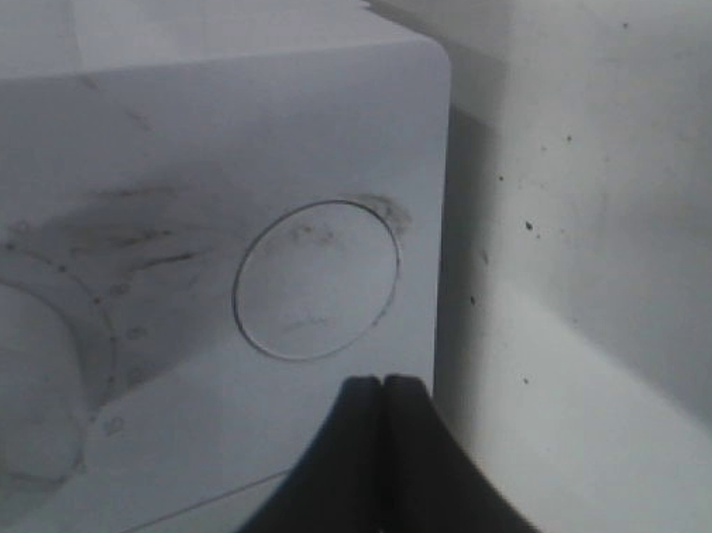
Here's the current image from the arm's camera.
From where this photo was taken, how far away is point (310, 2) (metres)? 0.157 m
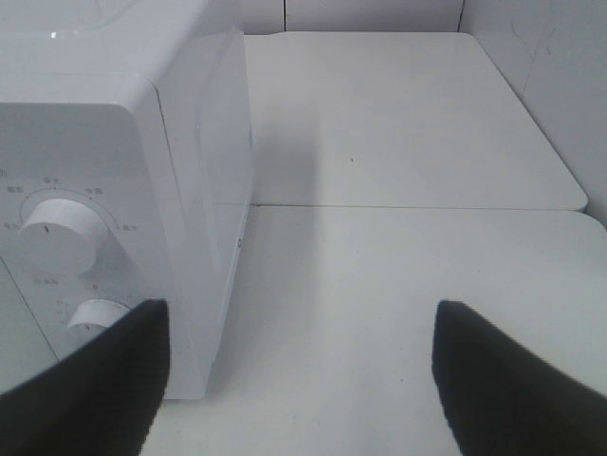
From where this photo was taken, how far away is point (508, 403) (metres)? 0.085 m
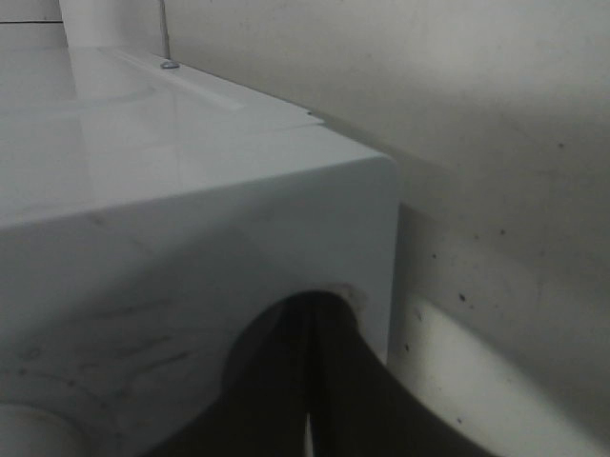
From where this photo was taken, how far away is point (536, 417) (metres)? 0.112 m
